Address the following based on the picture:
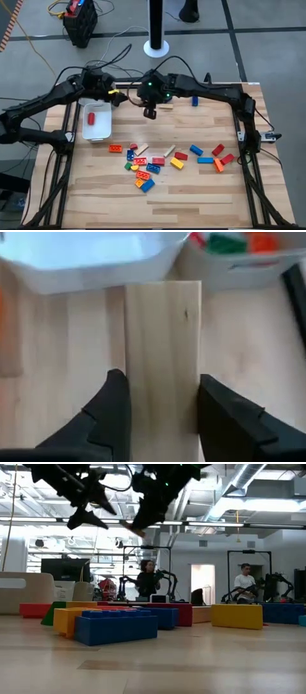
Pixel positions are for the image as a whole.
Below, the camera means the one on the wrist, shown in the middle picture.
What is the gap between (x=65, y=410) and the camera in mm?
303

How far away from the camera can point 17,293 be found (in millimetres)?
336

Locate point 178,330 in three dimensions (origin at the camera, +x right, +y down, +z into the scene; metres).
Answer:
(0.008, -0.005, 0.097)

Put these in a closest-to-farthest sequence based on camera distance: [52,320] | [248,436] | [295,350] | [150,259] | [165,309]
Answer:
[248,436] → [165,309] → [150,259] → [52,320] → [295,350]

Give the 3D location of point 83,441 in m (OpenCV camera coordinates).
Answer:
(-0.014, 0.019, 0.061)

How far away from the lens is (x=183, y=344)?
0.322ft

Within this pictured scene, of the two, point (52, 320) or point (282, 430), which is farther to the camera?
point (52, 320)

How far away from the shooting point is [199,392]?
0.323 feet

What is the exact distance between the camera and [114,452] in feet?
0.233

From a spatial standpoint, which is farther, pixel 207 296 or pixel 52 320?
pixel 207 296

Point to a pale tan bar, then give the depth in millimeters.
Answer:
[161,355], 98 millimeters

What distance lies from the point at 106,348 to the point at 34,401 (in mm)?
92

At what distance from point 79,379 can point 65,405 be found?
29 millimetres

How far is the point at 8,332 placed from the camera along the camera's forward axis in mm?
321

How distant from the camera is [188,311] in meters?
0.097

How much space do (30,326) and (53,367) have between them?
0.055 m

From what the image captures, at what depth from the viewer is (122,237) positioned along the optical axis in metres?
0.376

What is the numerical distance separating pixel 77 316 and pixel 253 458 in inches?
11.72
